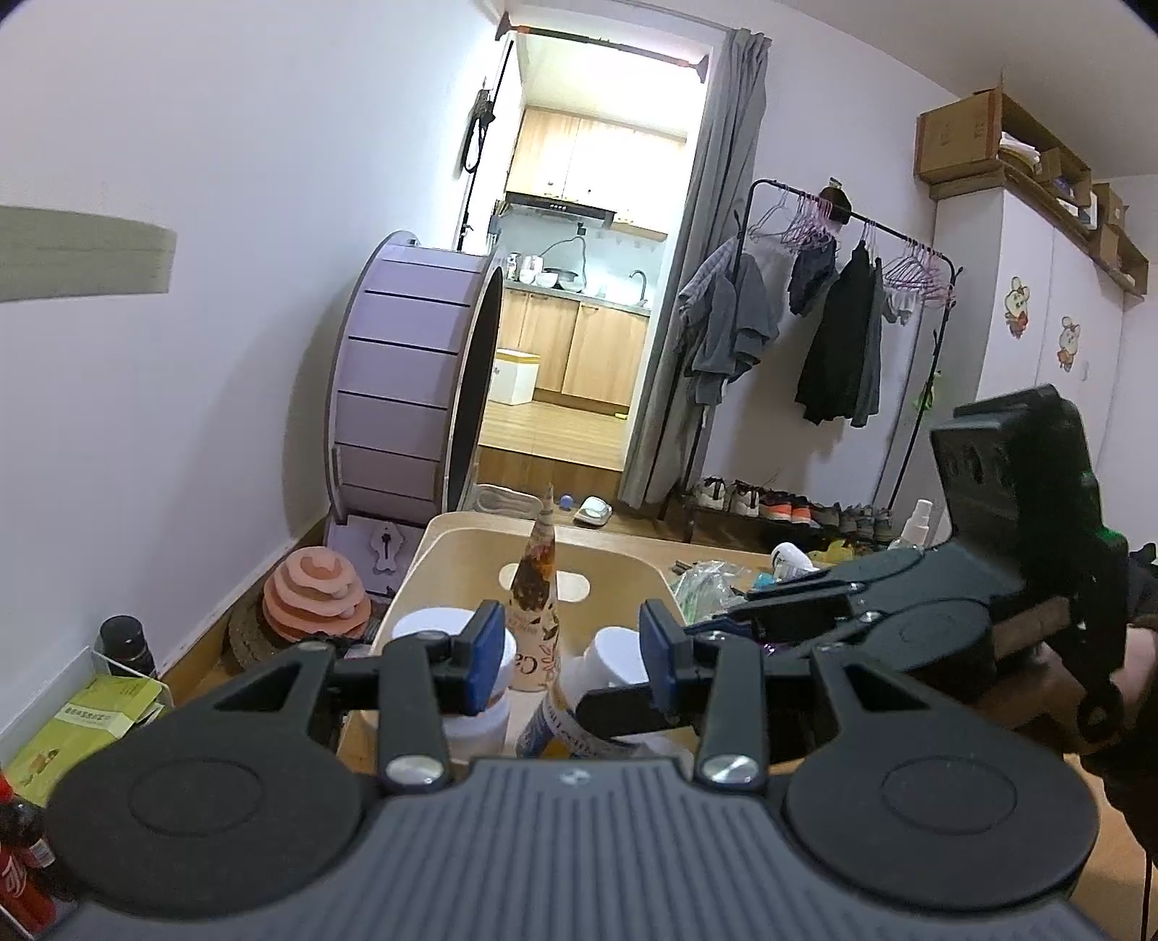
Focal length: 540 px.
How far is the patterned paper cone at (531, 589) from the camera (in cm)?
28.8
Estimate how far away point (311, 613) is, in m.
0.933
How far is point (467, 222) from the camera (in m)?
2.495
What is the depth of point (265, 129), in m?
0.649
